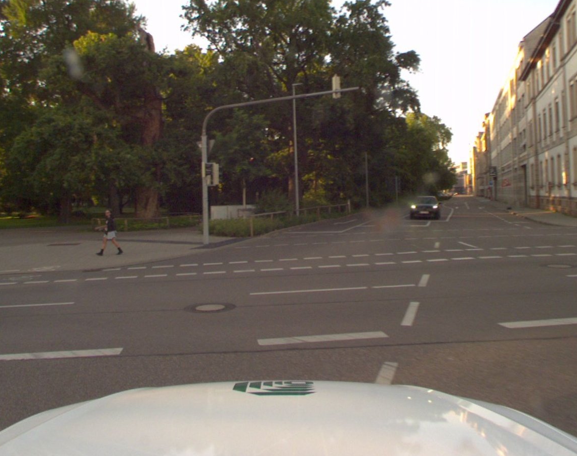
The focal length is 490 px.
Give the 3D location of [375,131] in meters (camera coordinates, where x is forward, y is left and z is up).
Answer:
(37.18, -6.49, 7.24)

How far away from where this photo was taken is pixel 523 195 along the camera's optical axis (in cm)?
5324

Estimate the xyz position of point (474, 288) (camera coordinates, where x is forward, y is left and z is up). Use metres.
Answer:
(8.52, -3.10, -0.99)

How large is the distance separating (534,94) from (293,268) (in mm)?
38253

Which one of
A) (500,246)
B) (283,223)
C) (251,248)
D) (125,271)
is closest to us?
(125,271)

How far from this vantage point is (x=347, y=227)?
85.8ft

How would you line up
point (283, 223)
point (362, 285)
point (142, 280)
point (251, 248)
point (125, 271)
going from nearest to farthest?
point (362, 285) < point (142, 280) < point (125, 271) < point (251, 248) < point (283, 223)

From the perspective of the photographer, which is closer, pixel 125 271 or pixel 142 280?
pixel 142 280

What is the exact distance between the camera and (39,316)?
734 cm

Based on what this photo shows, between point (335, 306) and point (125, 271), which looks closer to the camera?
point (335, 306)

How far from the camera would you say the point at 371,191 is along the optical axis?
62.1 metres

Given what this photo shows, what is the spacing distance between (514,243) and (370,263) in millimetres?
6346

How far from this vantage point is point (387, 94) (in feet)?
118

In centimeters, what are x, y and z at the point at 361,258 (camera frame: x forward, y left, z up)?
(1354, -193, -80)

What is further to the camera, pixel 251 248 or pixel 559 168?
pixel 559 168

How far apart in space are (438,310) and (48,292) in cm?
753

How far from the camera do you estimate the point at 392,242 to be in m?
17.3

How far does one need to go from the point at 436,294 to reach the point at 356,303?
1.44 metres

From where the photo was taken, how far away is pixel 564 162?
1290 inches

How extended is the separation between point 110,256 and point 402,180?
56485 millimetres

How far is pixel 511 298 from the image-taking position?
7603mm

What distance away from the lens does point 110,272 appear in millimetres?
12876

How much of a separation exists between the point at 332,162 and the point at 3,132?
2584cm
